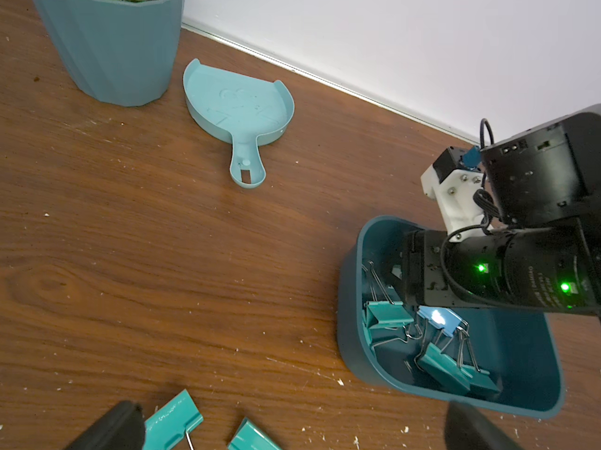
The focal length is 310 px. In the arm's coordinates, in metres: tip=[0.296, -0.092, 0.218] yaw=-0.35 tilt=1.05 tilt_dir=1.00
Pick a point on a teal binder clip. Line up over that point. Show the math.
Teal binder clip: pixel (253, 447)
Where the gripper would land: (201, 416)
Error right in the image ≈ 0.045 m
Error up in the image ≈ -0.020 m
Image right, in the arm's axes = (cos(yaw), sin(yaw)) = (cos(-0.35), sin(-0.35)) = (0.939, -0.343)
Image up, in the arm's axes = (-sin(yaw), cos(yaw)) = (0.343, 0.939)
Move = error right × image right + error up × image up = 0.045 × (0.939, -0.343) + (-0.020) × (0.343, 0.939) = (0.035, -0.034) m
Goal = tip + move = (0.296, -0.092) + (0.035, -0.034) = (0.331, -0.126) m
Distance to move = √(0.035² + (-0.034)²) = 0.049 m
Lined up to begin with (within 0.02 m)? 0.049 ≥ 0.02, so no
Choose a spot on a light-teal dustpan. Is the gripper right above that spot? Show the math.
Light-teal dustpan: pixel (243, 107)
Where the gripper would land: (201, 416)
Error right in the image ≈ 0.008 m
Error up in the image ≈ 0.337 m
Image right, in the arm's axes = (cos(yaw), sin(yaw)) = (cos(-0.35), sin(-0.35)) = (0.939, -0.343)
Image up, in the arm's axes = (-sin(yaw), cos(yaw)) = (0.343, 0.939)
Move = error right × image right + error up × image up = 0.008 × (0.939, -0.343) + 0.337 × (0.343, 0.939) = (0.123, 0.314) m
Goal = tip + move = (0.296, -0.092) + (0.123, 0.314) = (0.419, 0.222) m
Distance to move = √(0.123² + 0.314²) = 0.337 m
Lined up (within 0.02 m)? 0.337 ≥ 0.02, so no
